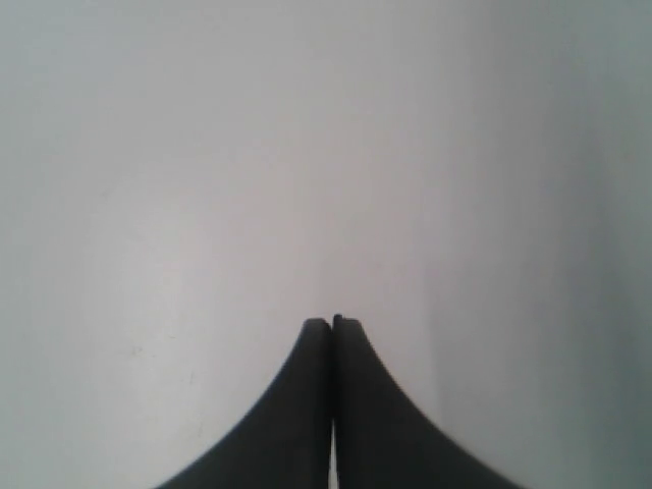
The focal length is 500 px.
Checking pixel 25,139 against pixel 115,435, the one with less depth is pixel 115,435.
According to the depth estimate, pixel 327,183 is 27 centimetres from the camera.
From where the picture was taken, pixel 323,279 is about 26 centimetres away.
